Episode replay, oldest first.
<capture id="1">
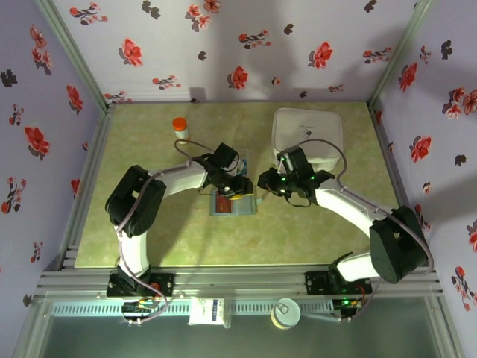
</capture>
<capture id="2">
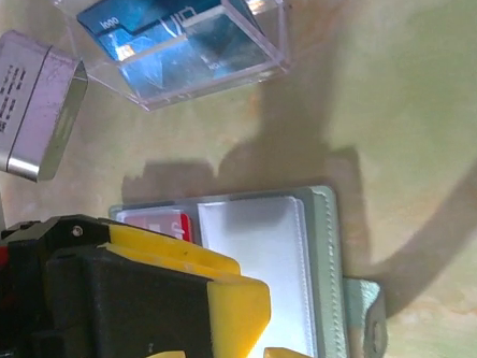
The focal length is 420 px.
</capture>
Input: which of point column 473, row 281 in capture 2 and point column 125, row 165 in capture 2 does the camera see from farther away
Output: point column 125, row 165 in capture 2
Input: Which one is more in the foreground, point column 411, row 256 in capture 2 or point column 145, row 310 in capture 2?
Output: point column 145, row 310 in capture 2
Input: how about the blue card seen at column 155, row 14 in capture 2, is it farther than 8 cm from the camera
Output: yes
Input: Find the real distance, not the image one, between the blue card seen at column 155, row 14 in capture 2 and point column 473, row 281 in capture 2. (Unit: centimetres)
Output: roughly 17.4 cm
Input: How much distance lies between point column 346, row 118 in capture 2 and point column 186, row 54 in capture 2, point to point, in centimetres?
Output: roughly 8.1 cm
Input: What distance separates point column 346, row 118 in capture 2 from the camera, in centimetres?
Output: roughly 18.3 cm
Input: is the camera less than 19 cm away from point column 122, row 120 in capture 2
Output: no
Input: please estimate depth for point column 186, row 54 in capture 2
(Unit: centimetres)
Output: roughly 20.3 cm
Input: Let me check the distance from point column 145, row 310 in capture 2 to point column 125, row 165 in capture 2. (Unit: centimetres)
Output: roughly 17.1 cm
